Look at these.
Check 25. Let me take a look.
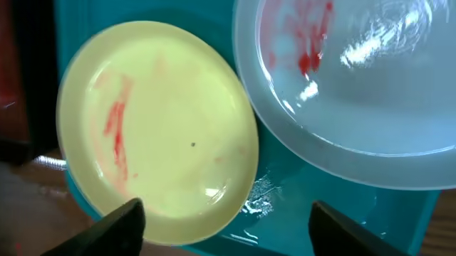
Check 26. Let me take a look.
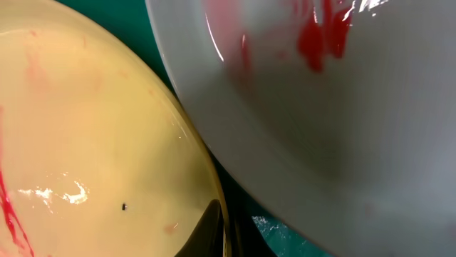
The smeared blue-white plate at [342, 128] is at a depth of 8 cm.
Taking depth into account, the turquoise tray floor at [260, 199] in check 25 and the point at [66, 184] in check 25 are 22 cm apart.
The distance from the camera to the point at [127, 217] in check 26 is 11 cm.
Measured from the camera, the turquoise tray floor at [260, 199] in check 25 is 19 cm away.
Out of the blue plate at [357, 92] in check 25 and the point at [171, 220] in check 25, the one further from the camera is the point at [171, 220] in check 25.
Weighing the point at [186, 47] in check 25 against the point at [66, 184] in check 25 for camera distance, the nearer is the point at [186, 47] in check 25.
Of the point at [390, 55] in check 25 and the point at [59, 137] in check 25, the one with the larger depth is the point at [59, 137] in check 25.
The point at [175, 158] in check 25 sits 20 cm from the camera.
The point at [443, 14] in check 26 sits 6 cm from the camera.
